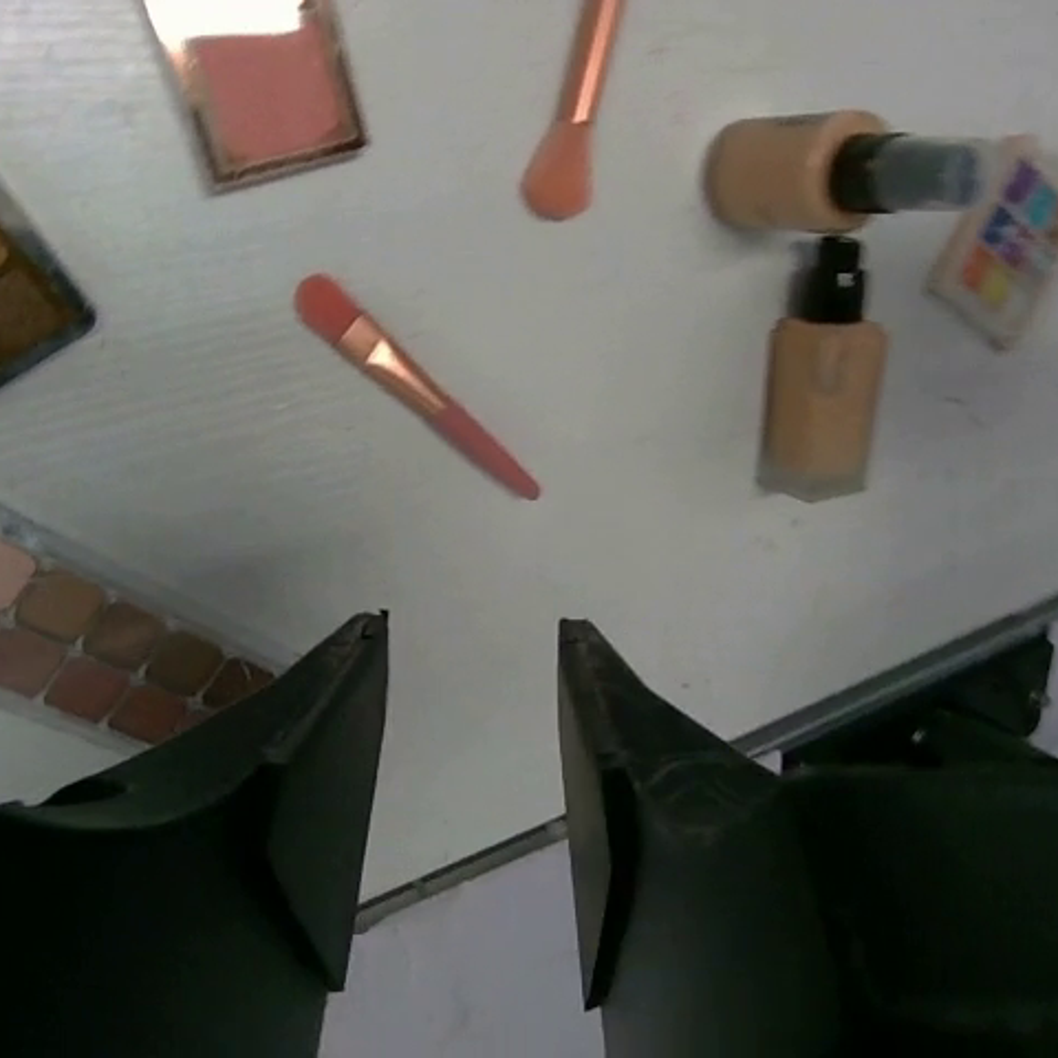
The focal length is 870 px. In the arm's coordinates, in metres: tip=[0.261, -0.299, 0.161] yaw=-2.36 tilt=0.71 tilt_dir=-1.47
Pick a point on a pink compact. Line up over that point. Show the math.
Pink compact: pixel (261, 65)
Where the gripper would land: (266, 449)
Error right in the image ≈ 0.007 m
Error up in the image ≈ 0.107 m
Image right, in the arm's axes = (cos(yaw), sin(yaw)) = (cos(-2.36), sin(-2.36)) = (-0.710, -0.704)
Image up, in the arm's axes = (-sin(yaw), cos(yaw)) = (0.704, -0.710)
Move = error right × image right + error up × image up = 0.007 × (-0.710, -0.704) + 0.107 × (0.704, -0.710) = (0.070, -0.081) m
Goal = tip + move = (0.261, -0.299) + (0.070, -0.081) = (0.331, -0.380) m
Length of the move = √(0.070² + (-0.081)²) = 0.107 m
Lined up before moving (within 0.02 m)? 0.107 ≥ 0.02, so no
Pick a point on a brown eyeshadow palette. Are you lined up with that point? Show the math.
Brown eyeshadow palette: pixel (25, 622)
Where the gripper would land: (266, 449)
Error right in the image ≈ -0.075 m
Error up in the image ≈ -0.043 m
Image right, in the arm's axes = (cos(yaw), sin(yaw)) = (cos(-2.36), sin(-2.36)) = (-0.710, -0.704)
Image up, in the arm's axes = (-sin(yaw), cos(yaw)) = (0.704, -0.710)
Move = error right × image right + error up × image up = -0.075 × (-0.710, -0.704) + (-0.043) × (0.704, -0.710) = (0.023, 0.083) m
Goal = tip + move = (0.261, -0.299) + (0.023, 0.083) = (0.284, -0.216) m
Length of the move = √(0.023² + 0.083²) = 0.086 m
Lined up (within 0.02 m)? 0.086 ≥ 0.02, so no
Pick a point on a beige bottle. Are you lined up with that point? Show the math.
Beige bottle: pixel (823, 353)
Where the gripper would land: (266, 449)
Error right in the image ≈ 0.203 m
Error up in the image ≈ 0.018 m
Image right, in the arm's axes = (cos(yaw), sin(yaw)) = (cos(-2.36), sin(-2.36)) = (-0.710, -0.704)
Image up, in the arm's axes = (-sin(yaw), cos(yaw)) = (0.704, -0.710)
Move = error right × image right + error up × image up = 0.203 × (-0.710, -0.704) + 0.018 × (0.704, -0.710) = (-0.131, -0.156) m
Goal = tip + move = (0.261, -0.299) + (-0.131, -0.156) = (0.130, -0.455) m
Length of the move = √((-0.131)² + (-0.156)²) = 0.204 m
Lined up (within 0.02 m)? 0.204 ≥ 0.02, so no
